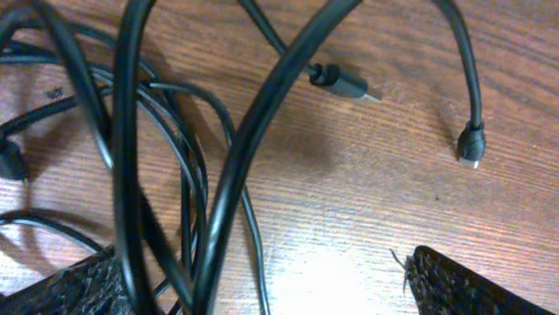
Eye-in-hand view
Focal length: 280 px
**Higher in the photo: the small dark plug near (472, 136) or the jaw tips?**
the small dark plug near (472, 136)

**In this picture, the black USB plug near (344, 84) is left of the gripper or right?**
right

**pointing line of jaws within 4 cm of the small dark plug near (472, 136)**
no

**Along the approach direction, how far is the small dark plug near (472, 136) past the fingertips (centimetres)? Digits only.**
5.0

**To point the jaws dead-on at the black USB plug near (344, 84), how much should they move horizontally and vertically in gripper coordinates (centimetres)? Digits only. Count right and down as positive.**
2.6, -4.9

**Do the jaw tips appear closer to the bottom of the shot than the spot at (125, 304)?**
no

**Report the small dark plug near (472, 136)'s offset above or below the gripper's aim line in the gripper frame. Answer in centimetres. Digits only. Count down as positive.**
-2.4

